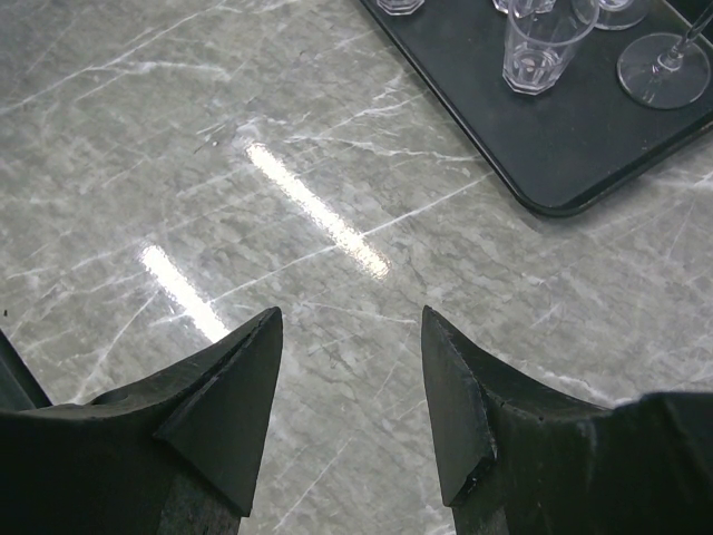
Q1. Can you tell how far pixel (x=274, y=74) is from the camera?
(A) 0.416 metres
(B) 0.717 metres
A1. A

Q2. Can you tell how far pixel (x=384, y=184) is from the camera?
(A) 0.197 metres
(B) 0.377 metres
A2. B

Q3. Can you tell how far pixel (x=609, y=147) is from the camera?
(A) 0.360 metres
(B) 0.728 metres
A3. A

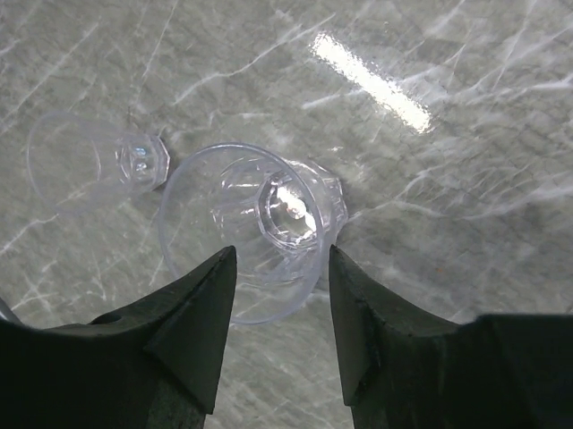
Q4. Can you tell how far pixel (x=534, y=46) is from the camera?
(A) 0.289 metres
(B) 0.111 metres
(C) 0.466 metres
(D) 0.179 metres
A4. D

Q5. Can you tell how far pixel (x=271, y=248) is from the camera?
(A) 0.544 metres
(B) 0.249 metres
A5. B

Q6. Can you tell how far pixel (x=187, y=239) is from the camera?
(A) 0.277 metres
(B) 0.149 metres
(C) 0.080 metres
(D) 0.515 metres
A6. A

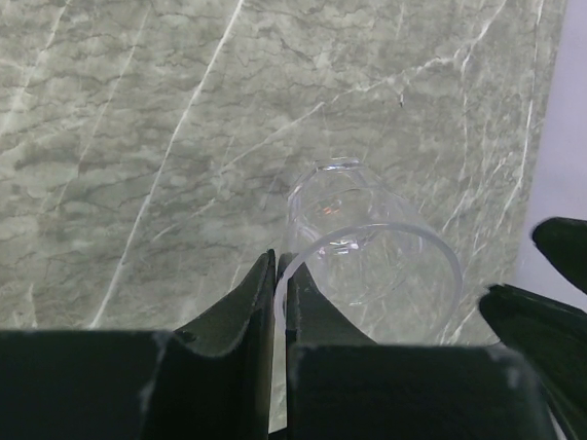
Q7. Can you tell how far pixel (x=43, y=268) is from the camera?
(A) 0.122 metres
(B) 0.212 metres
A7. B

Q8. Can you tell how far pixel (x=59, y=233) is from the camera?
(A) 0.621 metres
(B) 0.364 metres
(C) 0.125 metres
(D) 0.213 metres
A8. D

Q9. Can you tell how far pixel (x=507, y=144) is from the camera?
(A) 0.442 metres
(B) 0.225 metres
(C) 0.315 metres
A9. A

